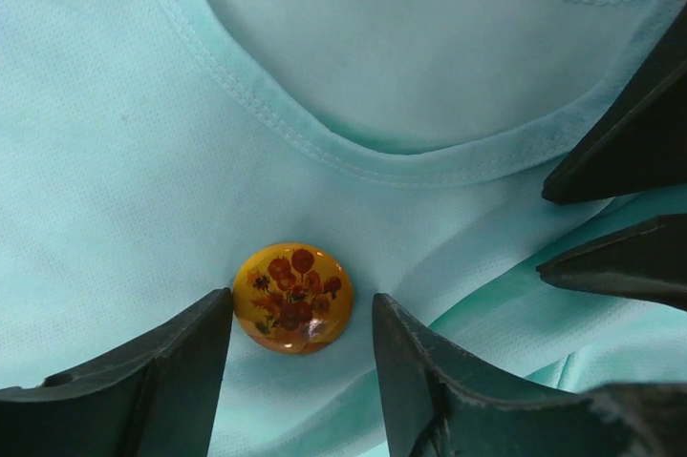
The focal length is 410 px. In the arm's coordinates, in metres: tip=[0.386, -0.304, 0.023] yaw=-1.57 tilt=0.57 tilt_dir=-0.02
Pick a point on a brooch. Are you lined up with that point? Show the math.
Brooch: pixel (291, 298)
Where the gripper would land: (302, 298)
Gap right in the image ≈ -0.003 m
Gap up in the image ≈ 0.001 m
Image right, in the arm's axes = (cos(yaw), sin(yaw)) = (cos(-1.57), sin(-1.57)) = (0.001, -1.000)
Image up, in the arm's axes = (-sin(yaw), cos(yaw)) = (1.000, 0.001)
Move = gap right × image right + gap up × image up = -0.003 × (0.001, -1.000) + 0.001 × (1.000, 0.001) = (0.001, 0.003) m
Target = tip + move = (0.386, -0.304) + (0.001, 0.003) = (0.387, -0.301) m
Length of the move = √(0.001² + 0.003²) = 0.003 m
Lined up (within 0.02 m)? 0.003 < 0.02, so yes
